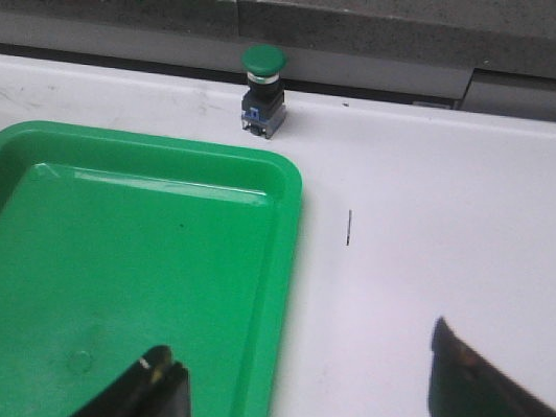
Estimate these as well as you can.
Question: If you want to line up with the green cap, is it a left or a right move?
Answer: Left, judging by the image.

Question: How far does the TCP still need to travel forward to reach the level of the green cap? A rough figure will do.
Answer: Approximately 37 cm.

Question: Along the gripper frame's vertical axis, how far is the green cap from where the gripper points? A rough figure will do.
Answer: A correction of 6 cm up.

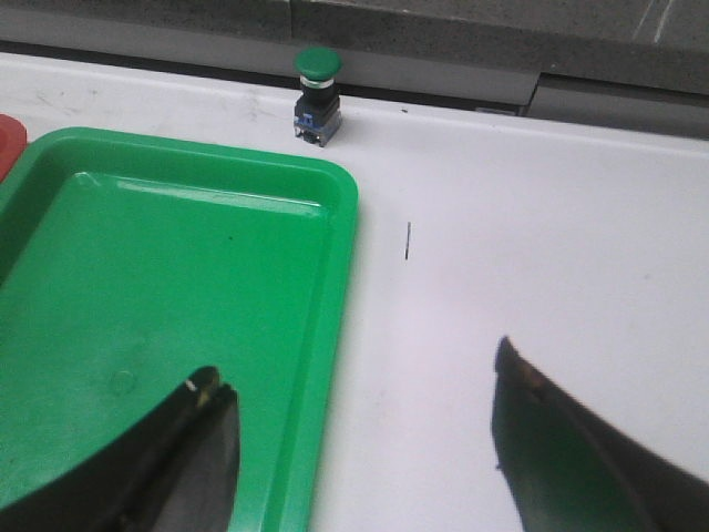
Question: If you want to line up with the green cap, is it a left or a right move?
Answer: Left, judging by the image.

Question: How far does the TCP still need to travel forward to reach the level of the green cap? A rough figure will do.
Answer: Approximately 37 cm.

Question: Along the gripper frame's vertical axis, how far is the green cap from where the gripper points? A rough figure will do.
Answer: A correction of 6 cm up.

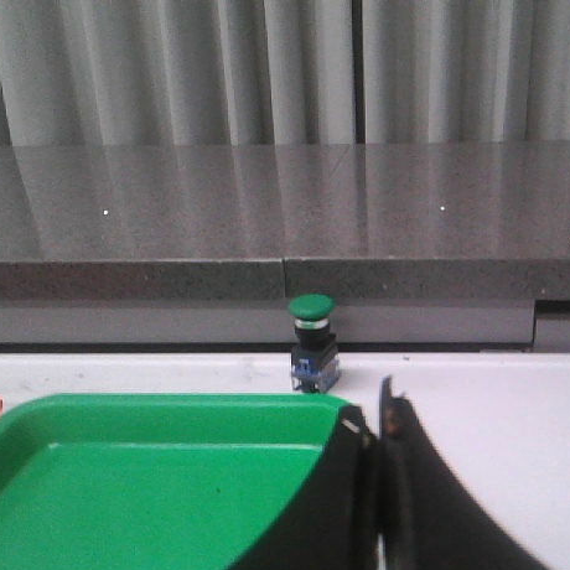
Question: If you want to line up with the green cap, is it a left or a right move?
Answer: Left, judging by the image.

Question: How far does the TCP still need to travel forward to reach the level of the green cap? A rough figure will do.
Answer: Approximately 36 cm.

